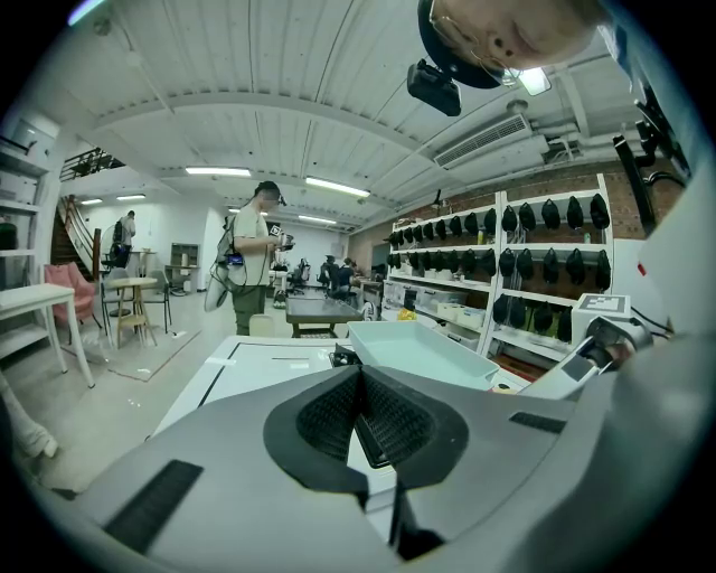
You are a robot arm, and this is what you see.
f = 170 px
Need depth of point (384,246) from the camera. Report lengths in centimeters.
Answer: 419.9 cm
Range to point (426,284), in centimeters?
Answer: 271.2 cm
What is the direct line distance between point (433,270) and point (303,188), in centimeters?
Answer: 354.2 cm
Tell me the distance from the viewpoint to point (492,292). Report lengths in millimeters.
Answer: 1462 mm
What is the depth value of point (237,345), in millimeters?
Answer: 412 mm
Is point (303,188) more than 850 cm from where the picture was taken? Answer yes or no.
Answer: no
